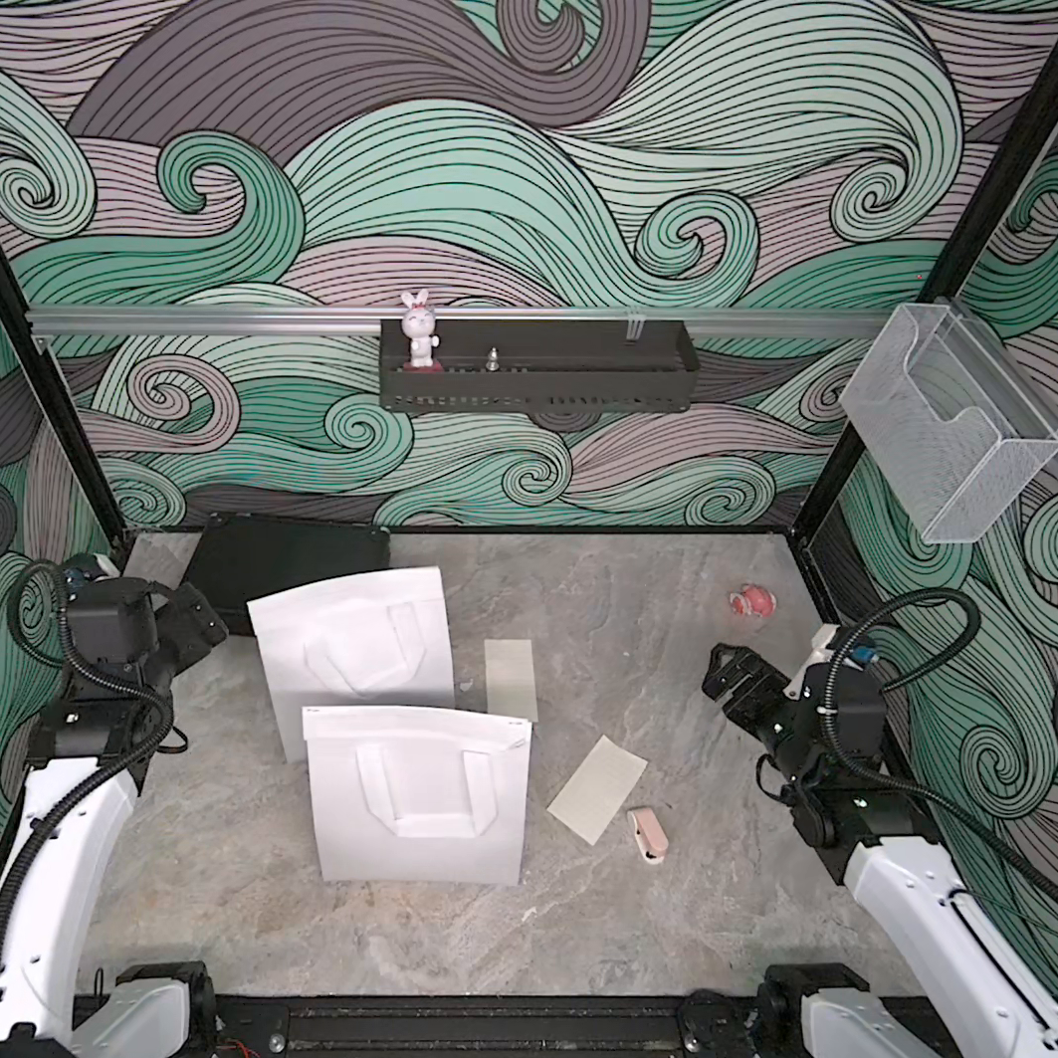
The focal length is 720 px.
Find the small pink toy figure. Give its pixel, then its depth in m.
(750, 600), 1.107 m
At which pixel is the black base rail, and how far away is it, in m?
(261, 1035), 0.744 m
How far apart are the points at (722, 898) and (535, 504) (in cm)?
66.3
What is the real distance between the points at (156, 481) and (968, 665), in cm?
120.5
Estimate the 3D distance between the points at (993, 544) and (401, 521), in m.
0.83
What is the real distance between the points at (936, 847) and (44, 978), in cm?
61.8
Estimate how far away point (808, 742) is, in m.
0.63
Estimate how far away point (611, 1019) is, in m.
0.78
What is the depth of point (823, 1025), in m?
0.61
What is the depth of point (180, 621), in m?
0.70
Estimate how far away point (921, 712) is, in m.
0.99
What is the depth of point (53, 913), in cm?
43.5
